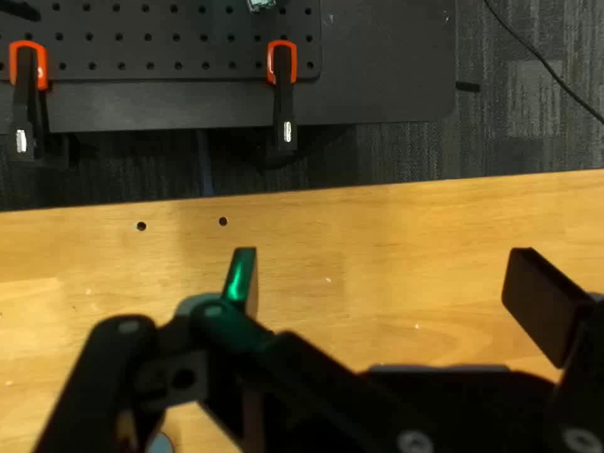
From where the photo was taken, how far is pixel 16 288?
0.444m

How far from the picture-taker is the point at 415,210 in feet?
1.710

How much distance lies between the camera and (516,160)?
1381mm

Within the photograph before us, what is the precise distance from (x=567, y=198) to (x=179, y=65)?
468mm

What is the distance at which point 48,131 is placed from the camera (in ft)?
1.499

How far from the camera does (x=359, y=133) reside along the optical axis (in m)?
1.296

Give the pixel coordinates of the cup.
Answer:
[161, 444]

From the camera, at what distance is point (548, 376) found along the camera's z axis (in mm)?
569

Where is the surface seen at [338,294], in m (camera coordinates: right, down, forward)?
(0.040, 0.076, 0.512)

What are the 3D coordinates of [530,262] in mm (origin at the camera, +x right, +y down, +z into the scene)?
(72, 11, 145)

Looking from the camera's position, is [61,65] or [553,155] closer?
[61,65]

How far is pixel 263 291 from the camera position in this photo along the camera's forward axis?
49.7 centimetres

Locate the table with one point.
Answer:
(433, 213)

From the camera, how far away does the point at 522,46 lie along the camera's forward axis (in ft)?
4.459

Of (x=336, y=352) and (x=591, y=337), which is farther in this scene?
(x=336, y=352)

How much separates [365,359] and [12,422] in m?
0.366

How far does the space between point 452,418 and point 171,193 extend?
1.200 meters

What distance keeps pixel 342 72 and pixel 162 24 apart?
189mm

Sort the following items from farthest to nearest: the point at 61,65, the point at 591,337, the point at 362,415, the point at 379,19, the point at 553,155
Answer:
the point at 553,155
the point at 379,19
the point at 61,65
the point at 591,337
the point at 362,415
